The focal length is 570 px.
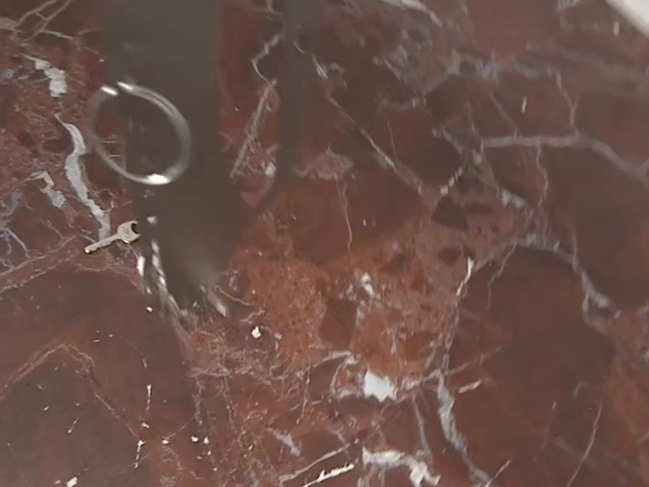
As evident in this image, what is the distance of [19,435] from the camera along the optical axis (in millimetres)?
316

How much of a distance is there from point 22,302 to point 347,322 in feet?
0.615

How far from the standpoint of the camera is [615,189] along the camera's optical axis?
38.9cm

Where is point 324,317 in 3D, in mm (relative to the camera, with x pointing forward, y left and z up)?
(344, -2, -43)

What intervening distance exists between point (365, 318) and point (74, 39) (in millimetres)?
337

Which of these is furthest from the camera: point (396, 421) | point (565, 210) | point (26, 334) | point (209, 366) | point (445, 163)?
point (445, 163)

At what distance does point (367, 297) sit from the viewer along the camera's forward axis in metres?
0.350

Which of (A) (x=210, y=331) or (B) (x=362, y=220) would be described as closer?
(A) (x=210, y=331)

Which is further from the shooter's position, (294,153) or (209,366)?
(294,153)

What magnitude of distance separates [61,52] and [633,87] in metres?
0.457

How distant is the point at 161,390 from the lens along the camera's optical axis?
12.76 inches

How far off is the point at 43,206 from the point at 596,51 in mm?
441

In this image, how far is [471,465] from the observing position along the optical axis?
0.919ft

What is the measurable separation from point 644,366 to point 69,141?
16.11 inches

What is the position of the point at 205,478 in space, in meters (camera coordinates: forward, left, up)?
(0.292, 0.058, -0.113)

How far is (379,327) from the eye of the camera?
337 millimetres

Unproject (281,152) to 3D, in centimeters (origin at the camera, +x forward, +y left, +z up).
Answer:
(43.0, 2.6, 5.7)

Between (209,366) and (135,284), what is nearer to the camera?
(209,366)

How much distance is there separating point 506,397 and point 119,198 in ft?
0.913

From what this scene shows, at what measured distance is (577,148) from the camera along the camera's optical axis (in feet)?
1.366

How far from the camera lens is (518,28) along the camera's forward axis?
509 millimetres

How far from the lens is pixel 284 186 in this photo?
410 millimetres

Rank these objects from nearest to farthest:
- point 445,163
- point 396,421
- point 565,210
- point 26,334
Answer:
1. point 396,421
2. point 26,334
3. point 565,210
4. point 445,163
